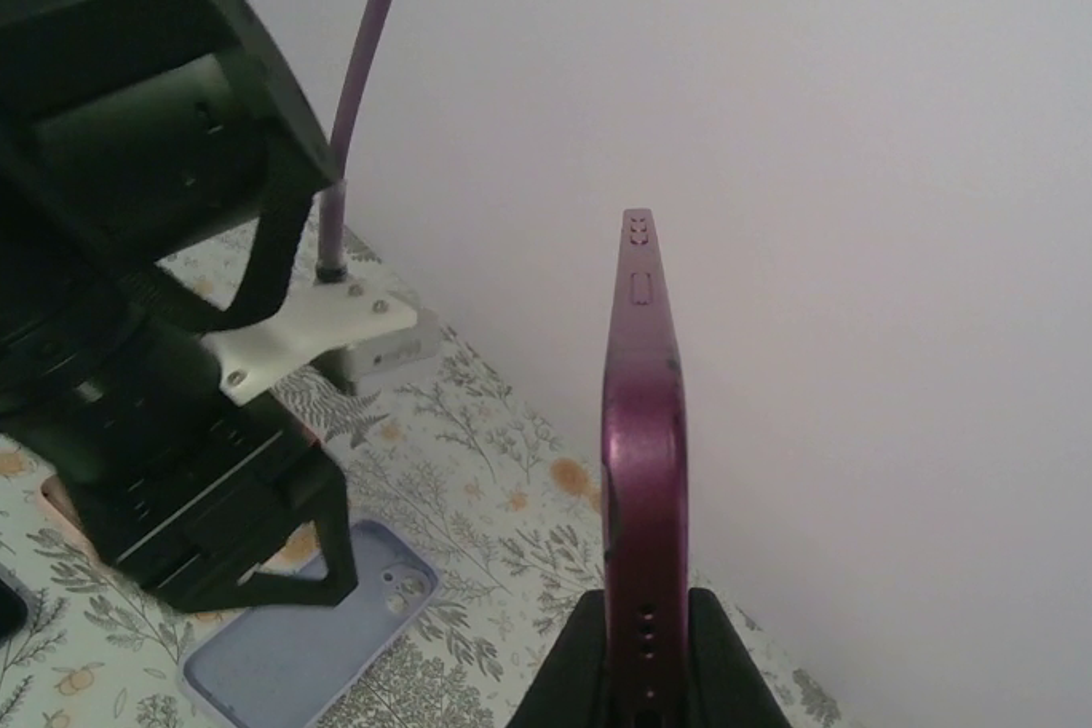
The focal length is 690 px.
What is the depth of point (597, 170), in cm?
53.8
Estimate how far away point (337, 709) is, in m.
0.396
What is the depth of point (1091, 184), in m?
0.402
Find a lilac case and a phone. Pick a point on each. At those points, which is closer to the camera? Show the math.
Lilac case: pixel (265, 674), depth: about 38.6 cm
Phone: pixel (3, 626), depth: about 33.0 cm
Compare the depths: 33.0 < 38.6
Closer: phone
